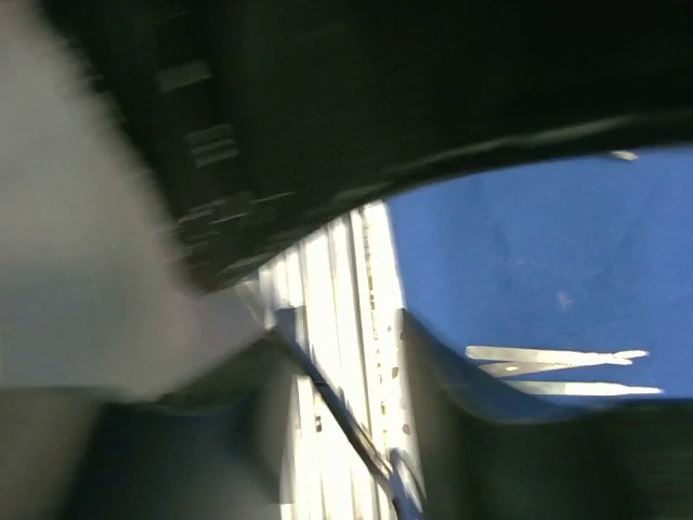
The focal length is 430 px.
For the surface at 205,304 versus the surface at 624,437, the deeper object is the surface at 205,304.
For the surface at 138,392 versus the surface at 600,259, the deeper object is the surface at 138,392.
For the surface at 283,363 versus the surface at 640,348, the deeper object is the surface at 640,348.
Along the camera's viewing axis, the surface at 387,407 is 38.5 centimetres out.
The segment joining the surface at 640,348 and the surface at 624,437 has a length of 37.3 centimetres.
The straight-line distance between the surface at 205,304 and the surface at 600,259 is 36.3 centimetres.
